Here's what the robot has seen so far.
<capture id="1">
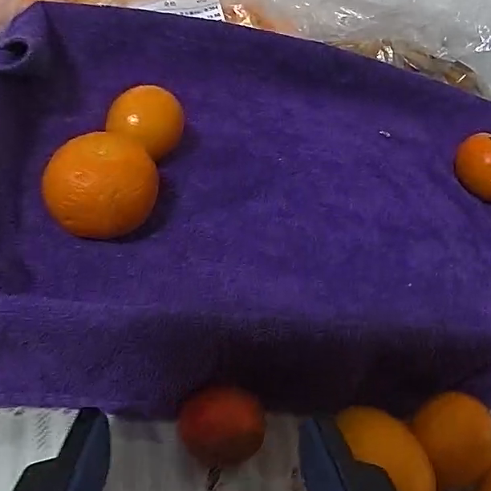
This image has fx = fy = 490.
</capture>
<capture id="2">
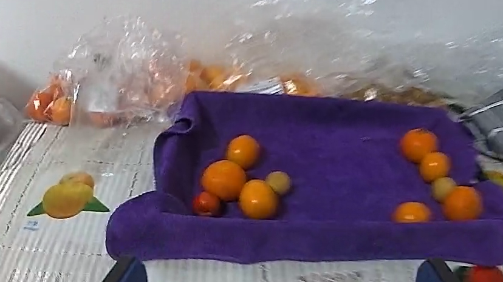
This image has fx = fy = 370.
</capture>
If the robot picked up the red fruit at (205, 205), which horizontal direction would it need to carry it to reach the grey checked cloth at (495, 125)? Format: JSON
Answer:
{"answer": "right"}
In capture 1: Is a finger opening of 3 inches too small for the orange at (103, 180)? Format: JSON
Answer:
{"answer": false}
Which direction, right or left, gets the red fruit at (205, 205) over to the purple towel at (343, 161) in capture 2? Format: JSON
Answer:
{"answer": "right"}
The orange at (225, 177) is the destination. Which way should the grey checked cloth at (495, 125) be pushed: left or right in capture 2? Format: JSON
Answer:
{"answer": "left"}
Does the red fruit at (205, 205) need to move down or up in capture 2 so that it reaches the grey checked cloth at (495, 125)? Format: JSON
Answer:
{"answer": "up"}
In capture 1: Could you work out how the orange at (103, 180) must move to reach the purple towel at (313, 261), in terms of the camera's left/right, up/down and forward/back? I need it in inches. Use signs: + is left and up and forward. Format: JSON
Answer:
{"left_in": -2.9, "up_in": -0.9, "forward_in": 1.4}
